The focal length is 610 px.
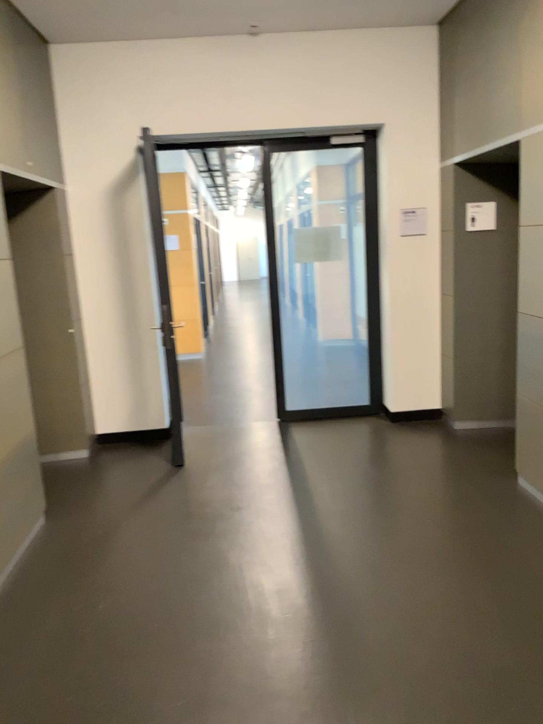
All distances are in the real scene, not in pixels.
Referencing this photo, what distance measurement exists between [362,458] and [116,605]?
2.19 meters

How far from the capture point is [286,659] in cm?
236

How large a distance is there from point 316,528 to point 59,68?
397cm

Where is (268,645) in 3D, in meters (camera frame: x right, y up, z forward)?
(-0.01, -1.17, 2.45)

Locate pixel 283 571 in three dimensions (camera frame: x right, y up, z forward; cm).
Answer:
(6, -107, 297)

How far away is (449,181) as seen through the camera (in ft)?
15.2

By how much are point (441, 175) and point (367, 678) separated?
3.73 metres

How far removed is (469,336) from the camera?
4742 millimetres

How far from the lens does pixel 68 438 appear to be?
477cm

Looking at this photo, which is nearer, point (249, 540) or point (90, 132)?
point (249, 540)

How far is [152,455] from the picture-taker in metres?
4.74

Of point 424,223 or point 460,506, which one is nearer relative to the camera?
point 460,506

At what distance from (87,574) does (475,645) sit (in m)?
1.85

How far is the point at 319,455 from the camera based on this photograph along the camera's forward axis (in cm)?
452

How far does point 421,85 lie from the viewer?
489 centimetres

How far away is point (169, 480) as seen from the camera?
13.8ft

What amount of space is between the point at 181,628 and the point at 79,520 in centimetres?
134

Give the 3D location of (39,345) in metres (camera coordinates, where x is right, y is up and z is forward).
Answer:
(-1.75, 0.07, 4.59)

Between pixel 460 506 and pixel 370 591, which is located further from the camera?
pixel 460 506

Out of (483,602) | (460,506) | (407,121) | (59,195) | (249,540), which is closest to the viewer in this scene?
(483,602)

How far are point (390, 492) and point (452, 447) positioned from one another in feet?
3.15

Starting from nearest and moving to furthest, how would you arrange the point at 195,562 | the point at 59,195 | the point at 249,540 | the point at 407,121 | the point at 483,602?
1. the point at 483,602
2. the point at 195,562
3. the point at 249,540
4. the point at 59,195
5. the point at 407,121

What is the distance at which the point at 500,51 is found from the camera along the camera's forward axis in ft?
11.9
